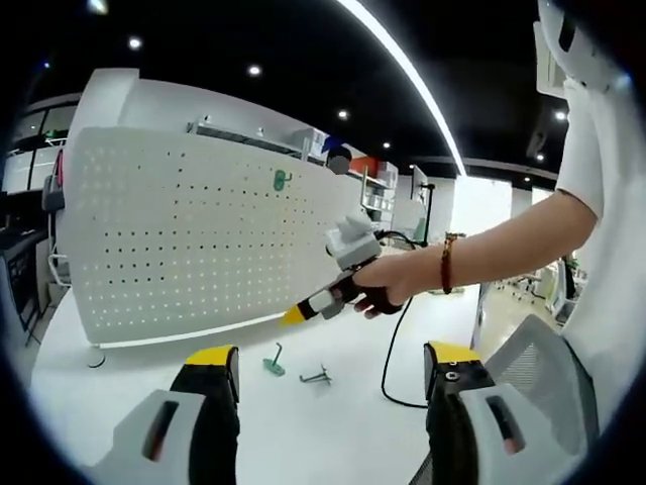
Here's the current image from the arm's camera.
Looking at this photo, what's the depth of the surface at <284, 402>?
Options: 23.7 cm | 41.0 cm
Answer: 23.7 cm
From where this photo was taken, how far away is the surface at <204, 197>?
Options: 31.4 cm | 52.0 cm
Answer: 31.4 cm
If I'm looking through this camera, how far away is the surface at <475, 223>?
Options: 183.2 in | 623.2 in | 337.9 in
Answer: 183.2 in
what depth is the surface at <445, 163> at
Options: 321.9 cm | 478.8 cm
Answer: 478.8 cm
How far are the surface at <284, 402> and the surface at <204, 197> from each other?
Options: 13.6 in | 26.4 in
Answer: 13.6 in
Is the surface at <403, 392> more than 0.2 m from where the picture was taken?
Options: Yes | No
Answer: Yes
